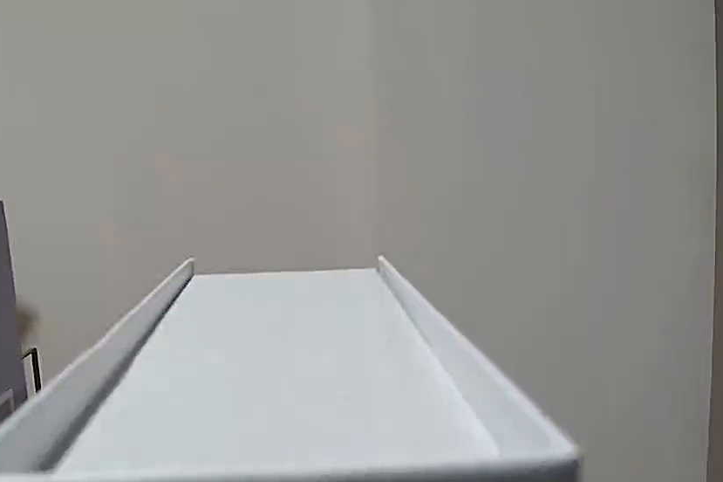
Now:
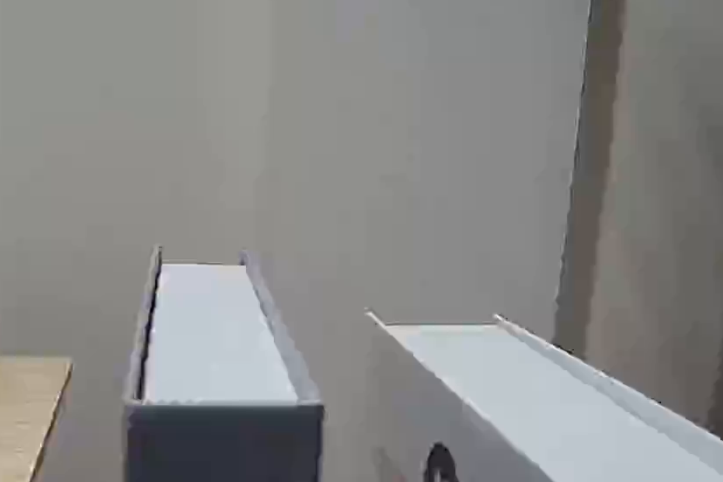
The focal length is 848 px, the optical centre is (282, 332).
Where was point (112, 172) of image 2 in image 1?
[223, 212]
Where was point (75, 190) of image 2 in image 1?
[187, 234]
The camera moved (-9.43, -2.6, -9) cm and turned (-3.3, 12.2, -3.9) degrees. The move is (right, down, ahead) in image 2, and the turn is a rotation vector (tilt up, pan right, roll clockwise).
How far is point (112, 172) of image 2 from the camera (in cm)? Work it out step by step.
In image 1: (223, 212)
Lens distortion: small
Without the rotation = (223, 212) rotated by (3.3, -12.2, 3.9) degrees = (45, 146)
Shift in x = 45 - 112 = -67 px
Pixels from centre = 45 - 282 = -237 px
Depth = (focal length * move right - pixels from centre * move ahead) / shift = (848 * (-9.43) - (-237) * (-9)) / (-67) = (-7996.64 - 2133) / (-67) = -10129.64 / (-67) = 151.2 cm
